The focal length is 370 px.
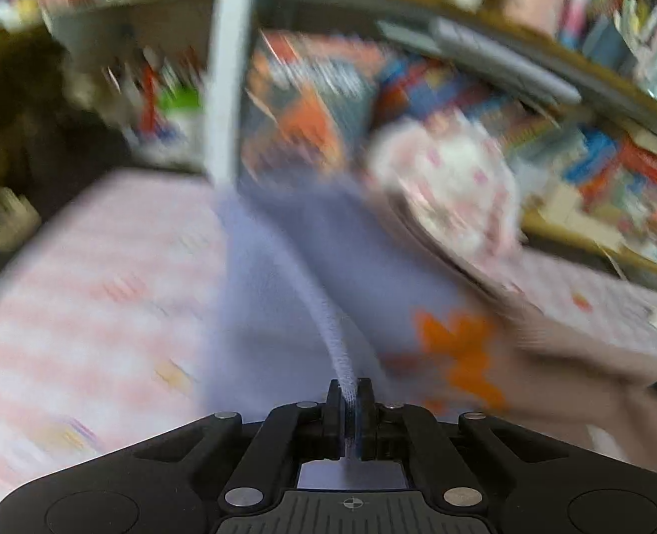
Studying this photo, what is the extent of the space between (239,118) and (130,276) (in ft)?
0.84

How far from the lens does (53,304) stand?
0.32 metres

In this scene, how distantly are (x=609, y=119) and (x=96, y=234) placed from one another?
888 mm

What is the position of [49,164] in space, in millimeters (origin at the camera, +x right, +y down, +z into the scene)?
(-394, -152, 404)

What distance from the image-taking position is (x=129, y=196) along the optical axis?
0.49 m

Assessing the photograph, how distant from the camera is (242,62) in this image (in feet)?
1.44

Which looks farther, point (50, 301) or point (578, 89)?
point (578, 89)

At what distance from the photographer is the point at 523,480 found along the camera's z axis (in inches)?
2.19

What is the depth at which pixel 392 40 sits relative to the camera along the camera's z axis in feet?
1.47

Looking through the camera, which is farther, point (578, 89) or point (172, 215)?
point (578, 89)

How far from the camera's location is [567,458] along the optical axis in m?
0.06

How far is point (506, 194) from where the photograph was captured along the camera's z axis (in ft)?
1.44

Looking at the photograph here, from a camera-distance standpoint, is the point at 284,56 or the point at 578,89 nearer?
the point at 284,56

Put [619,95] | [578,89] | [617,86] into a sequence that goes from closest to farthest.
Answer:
1. [617,86]
2. [619,95]
3. [578,89]

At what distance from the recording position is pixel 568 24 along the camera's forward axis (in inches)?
14.20

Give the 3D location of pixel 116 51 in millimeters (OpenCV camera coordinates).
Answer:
(-498, -507, 659)

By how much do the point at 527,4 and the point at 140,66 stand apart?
678 mm

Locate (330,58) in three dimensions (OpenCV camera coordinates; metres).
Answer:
(-0.001, -0.263, 0.418)

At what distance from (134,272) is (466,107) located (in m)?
0.51

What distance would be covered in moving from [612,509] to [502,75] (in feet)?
1.76

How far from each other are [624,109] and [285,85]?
0.60 m

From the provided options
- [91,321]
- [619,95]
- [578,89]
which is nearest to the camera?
[91,321]

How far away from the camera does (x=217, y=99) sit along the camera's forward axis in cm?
46.4
